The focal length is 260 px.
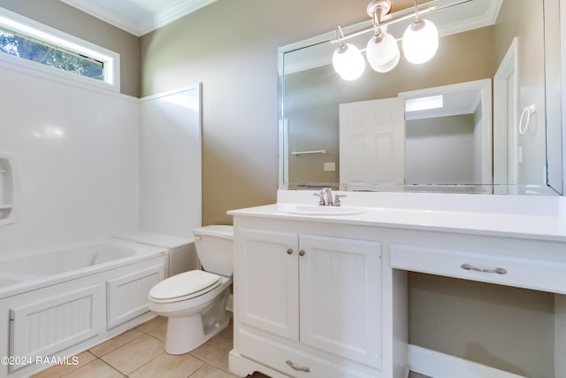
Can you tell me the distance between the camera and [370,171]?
1.67 metres

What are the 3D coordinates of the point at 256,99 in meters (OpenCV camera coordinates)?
(-0.21, -0.72, 2.11)

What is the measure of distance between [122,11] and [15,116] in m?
1.40

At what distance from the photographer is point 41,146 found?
7.16 ft

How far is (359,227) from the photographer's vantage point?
115 centimetres

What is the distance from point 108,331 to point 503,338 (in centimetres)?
237

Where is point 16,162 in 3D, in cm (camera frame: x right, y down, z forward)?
(-201, -20, 199)

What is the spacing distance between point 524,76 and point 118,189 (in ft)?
10.7

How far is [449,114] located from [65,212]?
305 cm

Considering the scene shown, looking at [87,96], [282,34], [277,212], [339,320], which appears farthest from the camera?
[87,96]

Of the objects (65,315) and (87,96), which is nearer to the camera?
(65,315)

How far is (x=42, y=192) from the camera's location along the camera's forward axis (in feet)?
7.18

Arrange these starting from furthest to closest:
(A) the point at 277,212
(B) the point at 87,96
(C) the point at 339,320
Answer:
(B) the point at 87,96
(A) the point at 277,212
(C) the point at 339,320

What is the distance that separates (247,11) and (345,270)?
214 centimetres

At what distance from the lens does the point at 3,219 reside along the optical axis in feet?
6.43

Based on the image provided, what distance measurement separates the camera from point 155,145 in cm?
276

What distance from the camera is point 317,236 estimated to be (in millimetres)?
1241

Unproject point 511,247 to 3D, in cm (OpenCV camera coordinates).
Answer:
(79, 20, 91)

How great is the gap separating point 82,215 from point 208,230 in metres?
1.36

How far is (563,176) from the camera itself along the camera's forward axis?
1120mm

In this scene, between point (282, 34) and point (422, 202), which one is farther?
point (282, 34)

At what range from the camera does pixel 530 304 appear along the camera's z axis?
126 cm

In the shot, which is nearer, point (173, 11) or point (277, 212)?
point (277, 212)
